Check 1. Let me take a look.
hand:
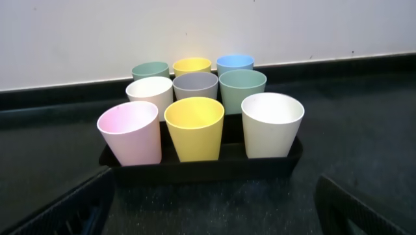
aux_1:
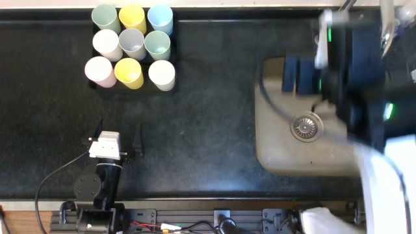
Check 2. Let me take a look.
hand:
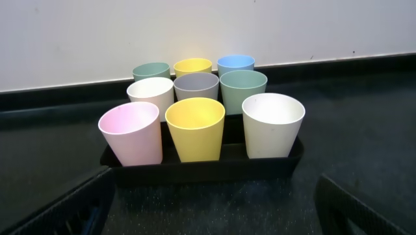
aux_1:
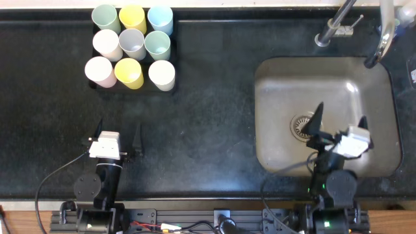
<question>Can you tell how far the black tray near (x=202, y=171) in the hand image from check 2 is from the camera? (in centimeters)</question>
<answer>27.2</answer>
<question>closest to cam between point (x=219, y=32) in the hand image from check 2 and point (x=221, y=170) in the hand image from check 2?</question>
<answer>point (x=221, y=170) in the hand image from check 2</answer>
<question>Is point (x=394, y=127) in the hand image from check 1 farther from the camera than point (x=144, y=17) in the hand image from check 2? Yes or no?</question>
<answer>No.</answer>
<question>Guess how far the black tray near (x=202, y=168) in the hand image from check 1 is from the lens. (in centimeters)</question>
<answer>26.8</answer>
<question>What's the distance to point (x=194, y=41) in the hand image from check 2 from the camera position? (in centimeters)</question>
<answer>44.9</answer>
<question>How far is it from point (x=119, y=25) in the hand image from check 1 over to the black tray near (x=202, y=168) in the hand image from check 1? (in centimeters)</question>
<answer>34.8</answer>
